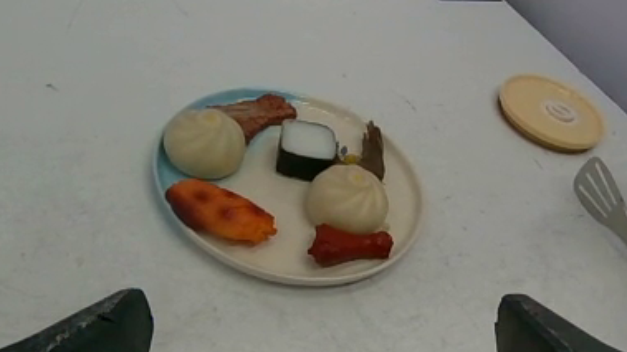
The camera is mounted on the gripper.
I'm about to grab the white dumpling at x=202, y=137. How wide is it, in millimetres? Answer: 57 mm
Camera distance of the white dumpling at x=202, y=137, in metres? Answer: The depth is 0.457 m.
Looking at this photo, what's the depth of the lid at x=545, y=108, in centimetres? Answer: It's about 67.7 cm away.
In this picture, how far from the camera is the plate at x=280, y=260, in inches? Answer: 17.5 in, roughly.
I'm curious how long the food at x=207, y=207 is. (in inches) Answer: Approximately 3.0 in.
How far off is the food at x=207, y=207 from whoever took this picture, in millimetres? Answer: Maybe 429 mm.
